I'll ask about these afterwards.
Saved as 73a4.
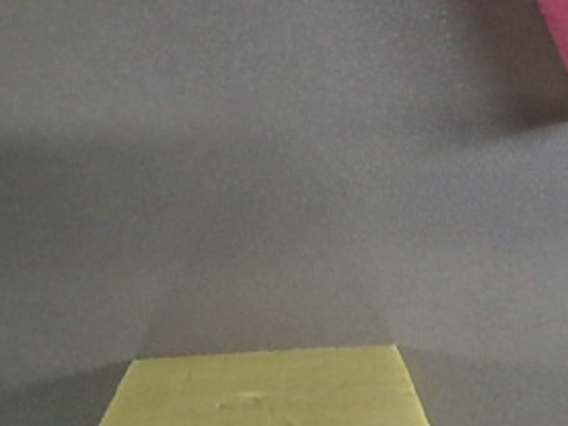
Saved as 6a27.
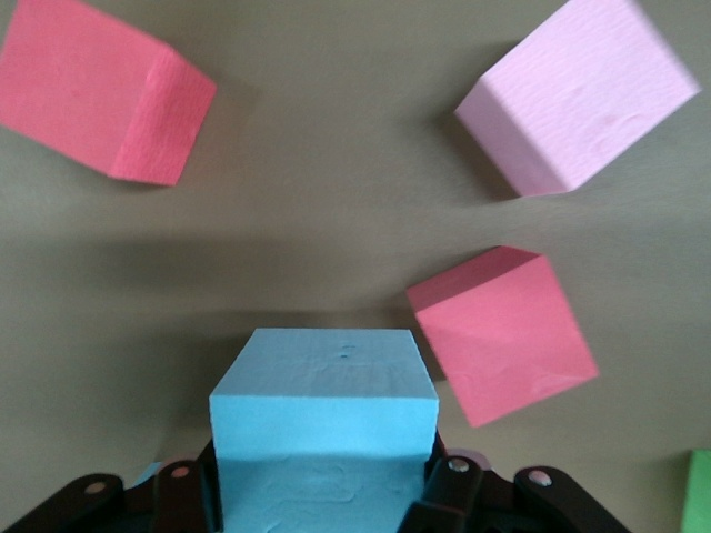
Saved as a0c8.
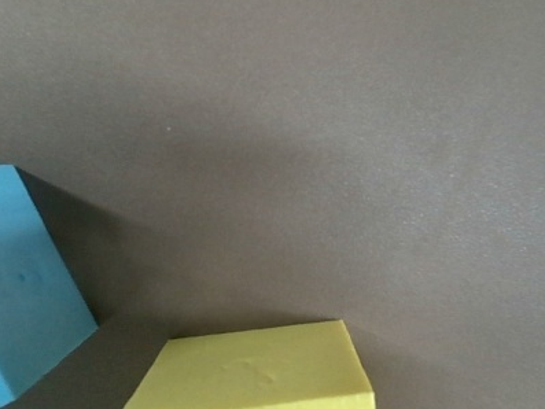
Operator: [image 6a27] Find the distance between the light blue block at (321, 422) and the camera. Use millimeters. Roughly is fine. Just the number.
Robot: 116
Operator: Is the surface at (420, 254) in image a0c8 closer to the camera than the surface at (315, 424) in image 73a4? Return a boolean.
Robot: False
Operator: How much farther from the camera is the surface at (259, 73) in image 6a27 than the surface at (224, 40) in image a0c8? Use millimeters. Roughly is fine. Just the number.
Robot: 57
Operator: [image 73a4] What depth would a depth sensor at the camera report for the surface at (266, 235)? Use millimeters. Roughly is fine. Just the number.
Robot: 178
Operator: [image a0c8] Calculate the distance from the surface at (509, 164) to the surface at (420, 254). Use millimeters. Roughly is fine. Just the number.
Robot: 43
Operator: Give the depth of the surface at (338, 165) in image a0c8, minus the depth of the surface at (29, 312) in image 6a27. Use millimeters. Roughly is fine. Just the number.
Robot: -80
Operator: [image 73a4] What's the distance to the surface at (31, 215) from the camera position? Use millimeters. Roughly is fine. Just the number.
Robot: 178
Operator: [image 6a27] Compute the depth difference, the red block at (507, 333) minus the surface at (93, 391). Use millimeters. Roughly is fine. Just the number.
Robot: -76
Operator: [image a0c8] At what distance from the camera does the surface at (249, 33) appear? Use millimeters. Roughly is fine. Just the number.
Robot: 174
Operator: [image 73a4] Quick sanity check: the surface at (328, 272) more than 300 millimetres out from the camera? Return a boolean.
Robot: False
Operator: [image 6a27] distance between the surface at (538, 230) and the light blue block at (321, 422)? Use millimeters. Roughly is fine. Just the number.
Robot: 174
